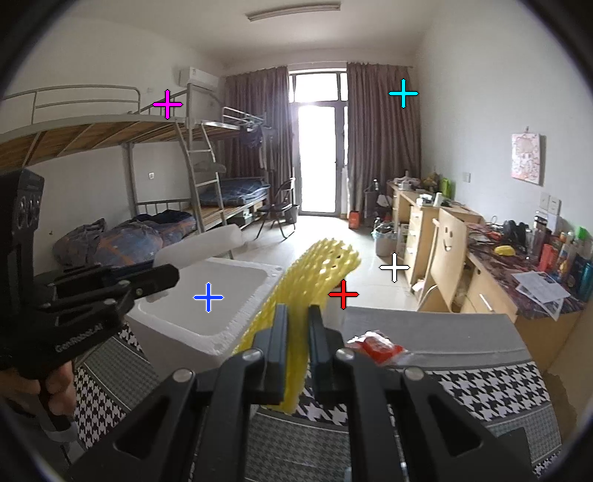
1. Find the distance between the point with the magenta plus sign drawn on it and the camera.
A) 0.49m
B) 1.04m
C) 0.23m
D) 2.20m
D)
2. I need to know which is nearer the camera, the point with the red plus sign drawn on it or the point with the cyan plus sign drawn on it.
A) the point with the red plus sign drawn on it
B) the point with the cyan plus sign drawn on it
A)
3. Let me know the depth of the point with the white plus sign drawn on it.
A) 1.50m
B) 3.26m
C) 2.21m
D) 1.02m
C)
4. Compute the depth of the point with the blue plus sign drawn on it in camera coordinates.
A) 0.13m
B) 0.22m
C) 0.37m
C)
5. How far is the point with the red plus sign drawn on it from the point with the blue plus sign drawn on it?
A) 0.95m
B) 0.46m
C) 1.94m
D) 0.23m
D)
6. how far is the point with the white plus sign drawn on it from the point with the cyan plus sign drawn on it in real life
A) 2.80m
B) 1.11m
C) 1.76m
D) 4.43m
A)
